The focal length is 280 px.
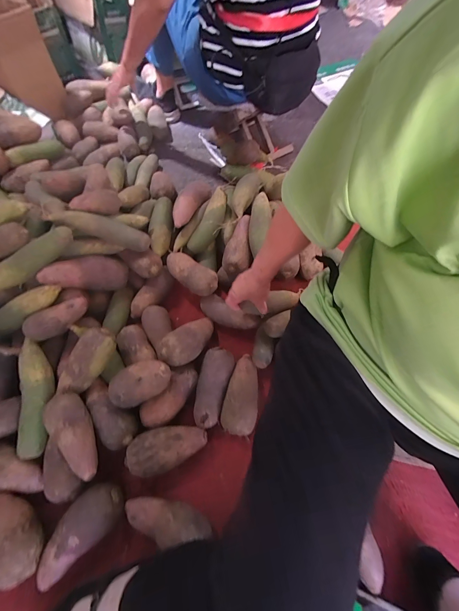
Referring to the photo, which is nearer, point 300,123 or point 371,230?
point 371,230

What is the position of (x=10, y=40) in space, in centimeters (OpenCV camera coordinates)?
(-68.4, -82.5, 86.4)

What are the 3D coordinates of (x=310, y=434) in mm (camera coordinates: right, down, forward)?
(93, 149, 319)

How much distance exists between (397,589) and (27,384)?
77.0 cm

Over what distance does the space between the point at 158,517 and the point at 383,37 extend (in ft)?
2.168

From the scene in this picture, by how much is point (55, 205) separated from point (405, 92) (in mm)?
724

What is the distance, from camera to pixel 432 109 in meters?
0.145

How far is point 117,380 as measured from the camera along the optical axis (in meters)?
0.558

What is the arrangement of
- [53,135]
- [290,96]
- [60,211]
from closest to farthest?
[60,211], [290,96], [53,135]

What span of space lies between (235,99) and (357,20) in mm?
1673

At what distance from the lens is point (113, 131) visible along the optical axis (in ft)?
3.655

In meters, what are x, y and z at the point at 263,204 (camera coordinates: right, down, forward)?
(0.086, -0.253, 0.692)

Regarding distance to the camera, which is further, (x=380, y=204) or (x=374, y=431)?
(x=374, y=431)

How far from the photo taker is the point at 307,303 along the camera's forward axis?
1.222ft

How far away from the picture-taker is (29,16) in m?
0.869

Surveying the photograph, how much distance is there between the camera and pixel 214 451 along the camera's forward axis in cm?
61.7

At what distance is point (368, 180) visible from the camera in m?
0.187

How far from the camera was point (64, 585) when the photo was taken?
19.58 inches

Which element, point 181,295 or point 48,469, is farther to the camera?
point 181,295

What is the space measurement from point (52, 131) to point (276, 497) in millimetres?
1260

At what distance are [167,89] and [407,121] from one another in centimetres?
125.0

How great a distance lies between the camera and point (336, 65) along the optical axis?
54.36 inches

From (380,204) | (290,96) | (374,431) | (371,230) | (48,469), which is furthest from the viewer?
(290,96)
